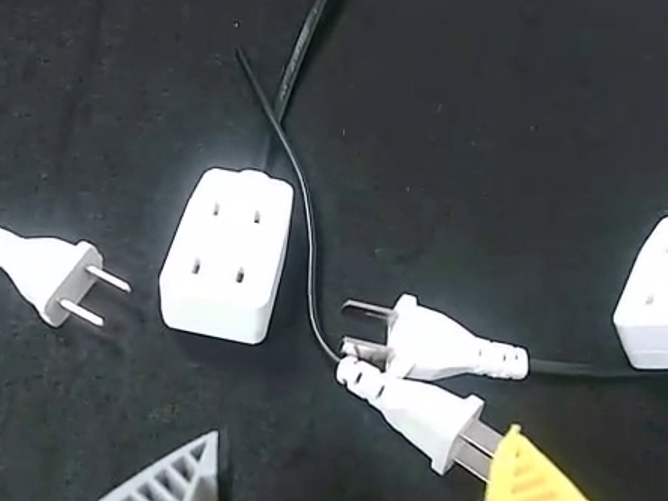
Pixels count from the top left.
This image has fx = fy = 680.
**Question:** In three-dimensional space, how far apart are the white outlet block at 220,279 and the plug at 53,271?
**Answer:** 4.8 centimetres.

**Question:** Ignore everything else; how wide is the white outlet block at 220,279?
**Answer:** 3.0 centimetres.

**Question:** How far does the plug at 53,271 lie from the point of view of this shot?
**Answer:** 18.9 centimetres.

